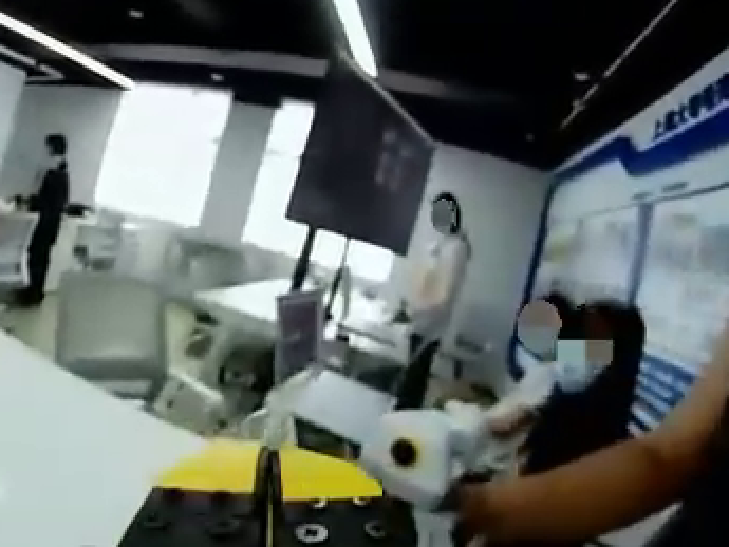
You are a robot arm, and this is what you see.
proximity winner pixel (24, 248) vs pixel (193, 524) = Pixel (193, 524).
closer one (pixel (206, 180), pixel (1, 322)) = Pixel (1, 322).
pixel (294, 136) ↔ pixel (206, 180) distance = 1.08 m.
range to pixel (294, 136) = 4.52 m.
pixel (531, 227) distance from viewpoint = 4.11 m.
camera-to-pixel (453, 455) distance = 0.30 m.
pixel (24, 248) → pixel (531, 227) length = 4.23 m.
